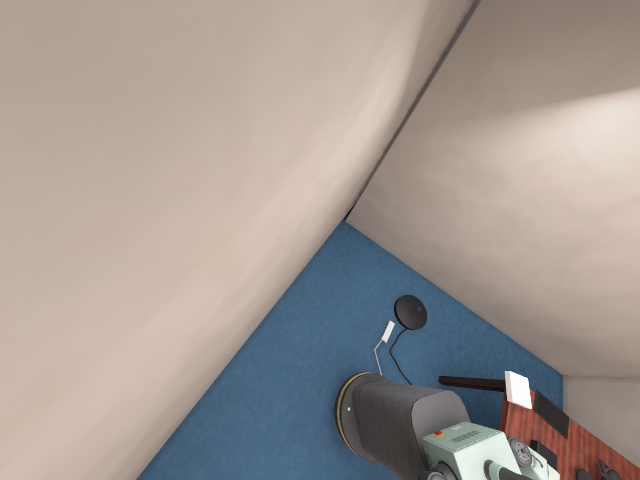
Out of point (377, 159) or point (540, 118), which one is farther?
point (377, 159)

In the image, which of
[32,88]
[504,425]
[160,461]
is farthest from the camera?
[160,461]

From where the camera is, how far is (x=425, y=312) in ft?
8.042

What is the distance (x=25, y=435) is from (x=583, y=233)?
8.199 feet

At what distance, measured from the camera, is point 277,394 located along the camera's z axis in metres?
1.858

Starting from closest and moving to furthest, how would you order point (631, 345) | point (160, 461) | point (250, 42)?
1. point (250, 42)
2. point (160, 461)
3. point (631, 345)

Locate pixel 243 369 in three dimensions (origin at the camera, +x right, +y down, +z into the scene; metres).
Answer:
(-0.627, 1.062, 1.882)

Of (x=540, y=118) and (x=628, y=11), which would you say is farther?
(x=540, y=118)

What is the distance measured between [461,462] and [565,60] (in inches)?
72.24

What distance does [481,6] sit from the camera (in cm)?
112.8

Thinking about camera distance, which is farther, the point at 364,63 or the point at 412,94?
the point at 412,94

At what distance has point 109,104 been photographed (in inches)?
6.32

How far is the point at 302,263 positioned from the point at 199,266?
62.51 inches

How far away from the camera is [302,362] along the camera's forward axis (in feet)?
6.587

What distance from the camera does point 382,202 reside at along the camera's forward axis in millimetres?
2310

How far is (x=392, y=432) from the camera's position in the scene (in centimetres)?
125.6

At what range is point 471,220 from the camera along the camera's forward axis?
6.283 feet

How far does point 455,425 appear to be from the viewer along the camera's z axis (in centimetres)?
110.9

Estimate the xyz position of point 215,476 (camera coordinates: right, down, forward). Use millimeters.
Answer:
(-712, 1611, 1563)

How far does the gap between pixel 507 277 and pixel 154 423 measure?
2681 mm

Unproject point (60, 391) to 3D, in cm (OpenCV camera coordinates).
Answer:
(-34.6, 20.2, 30.6)

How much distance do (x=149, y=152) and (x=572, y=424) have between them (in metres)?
2.613

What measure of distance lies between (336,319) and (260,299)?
3.926 ft
